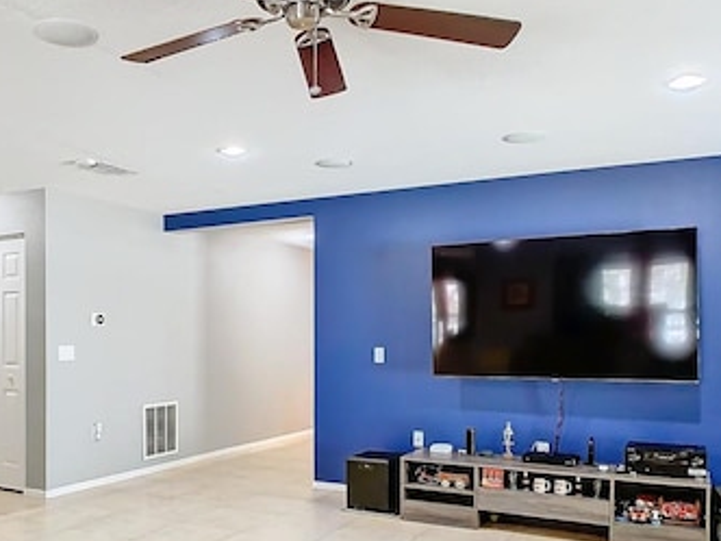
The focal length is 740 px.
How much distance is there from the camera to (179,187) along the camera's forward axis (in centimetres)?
586

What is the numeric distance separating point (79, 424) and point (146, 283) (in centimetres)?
151

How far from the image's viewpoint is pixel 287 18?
2378mm

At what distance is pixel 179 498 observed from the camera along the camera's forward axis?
5.63m

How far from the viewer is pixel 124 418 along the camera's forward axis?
638 centimetres

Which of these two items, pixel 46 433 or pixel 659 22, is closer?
pixel 659 22

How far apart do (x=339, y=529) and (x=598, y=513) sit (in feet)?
5.43

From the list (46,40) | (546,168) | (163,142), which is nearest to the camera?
(46,40)

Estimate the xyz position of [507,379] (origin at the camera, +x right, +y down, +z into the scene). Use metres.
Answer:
(1.05, 0.81, 5.56)

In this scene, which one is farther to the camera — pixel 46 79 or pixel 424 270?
pixel 424 270

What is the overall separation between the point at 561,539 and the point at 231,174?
3.37m

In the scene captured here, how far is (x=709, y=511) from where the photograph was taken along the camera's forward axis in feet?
14.9

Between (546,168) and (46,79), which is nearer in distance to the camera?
(46,79)

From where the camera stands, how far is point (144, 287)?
22.1ft

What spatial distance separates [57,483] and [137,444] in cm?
99

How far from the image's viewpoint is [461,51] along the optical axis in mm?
3268

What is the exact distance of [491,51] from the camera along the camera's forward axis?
328 centimetres

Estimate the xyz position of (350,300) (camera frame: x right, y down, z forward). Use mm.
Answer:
(-100, 267, 6218)

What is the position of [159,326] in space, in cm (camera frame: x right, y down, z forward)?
(-193, 54, 689)

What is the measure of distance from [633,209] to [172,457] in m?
4.54

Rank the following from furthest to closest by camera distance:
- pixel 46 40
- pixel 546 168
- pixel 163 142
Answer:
pixel 546 168 → pixel 163 142 → pixel 46 40

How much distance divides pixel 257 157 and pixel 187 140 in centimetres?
59

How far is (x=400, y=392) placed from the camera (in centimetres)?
596
